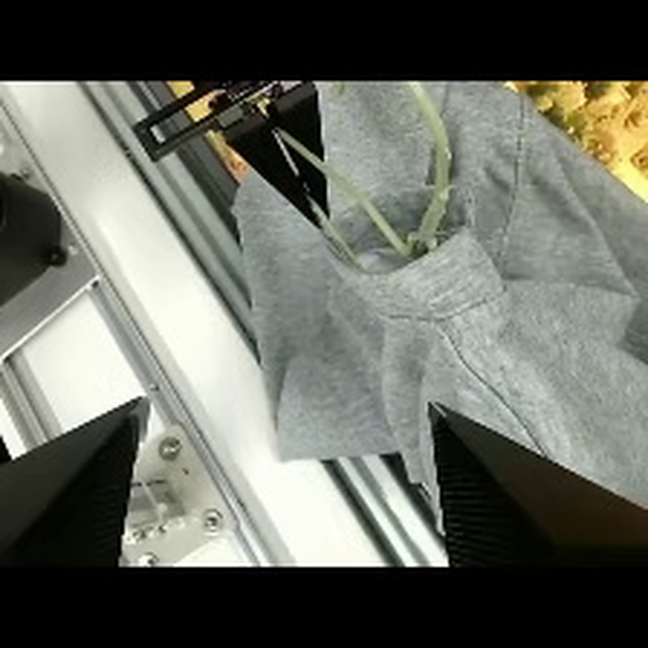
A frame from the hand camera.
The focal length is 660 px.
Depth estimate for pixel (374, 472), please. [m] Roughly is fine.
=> Roughly 0.52 metres.
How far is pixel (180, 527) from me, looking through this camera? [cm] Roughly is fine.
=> Depth: 55 centimetres.
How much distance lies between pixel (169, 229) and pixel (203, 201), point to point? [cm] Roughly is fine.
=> It's about 4 centimetres.
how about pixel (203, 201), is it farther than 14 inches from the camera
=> yes
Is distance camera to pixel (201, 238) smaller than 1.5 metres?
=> yes
